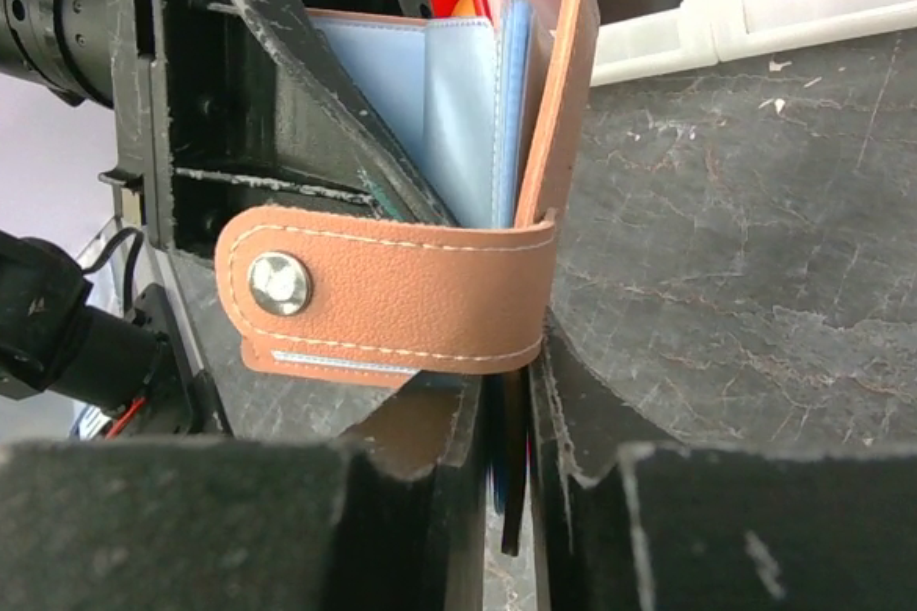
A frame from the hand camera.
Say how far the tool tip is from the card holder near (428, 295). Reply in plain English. Measured from the fingertips, the card holder near (428, 295) is 2.3 in away.
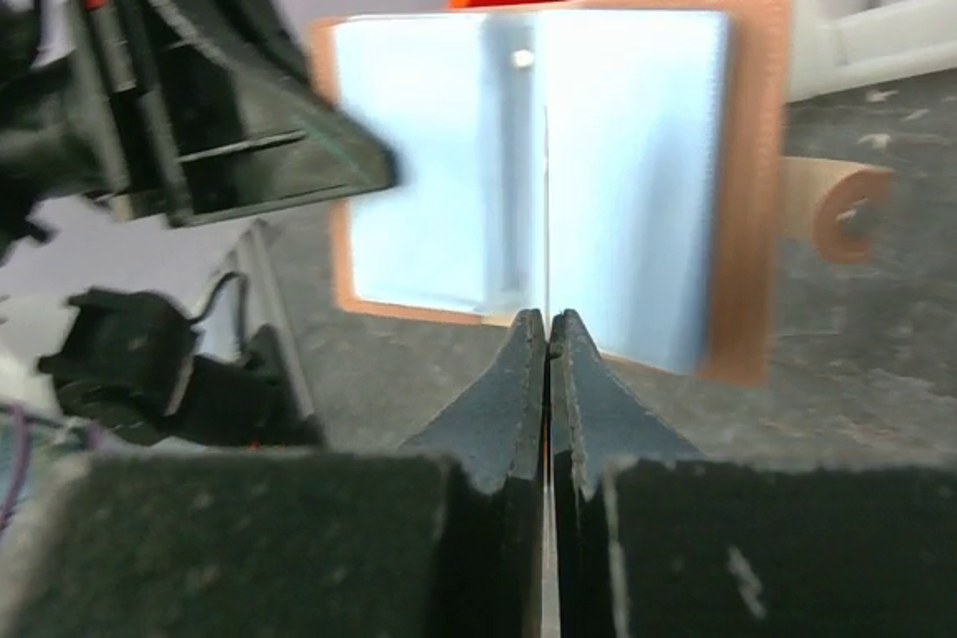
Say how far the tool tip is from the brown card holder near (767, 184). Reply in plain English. Measured from the fingertips, the brown card holder near (767, 184) is 2.6 in away.
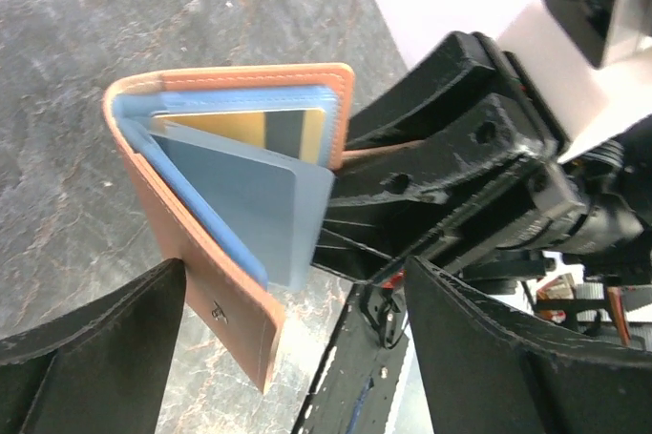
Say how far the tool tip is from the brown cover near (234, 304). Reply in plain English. Measured from the fingertips, the brown cover near (234, 304) is 1.5 in away.
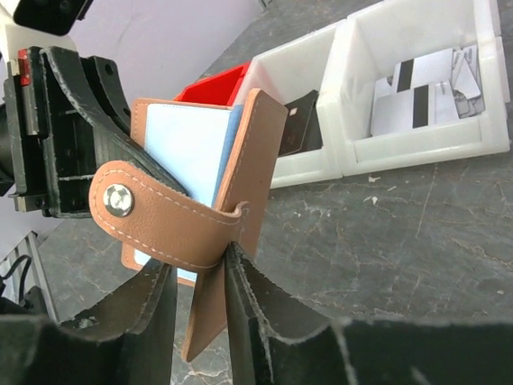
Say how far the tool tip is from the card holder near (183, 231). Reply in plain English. Measured from the fingertips, the card holder near (183, 231) is 1.2 in away.
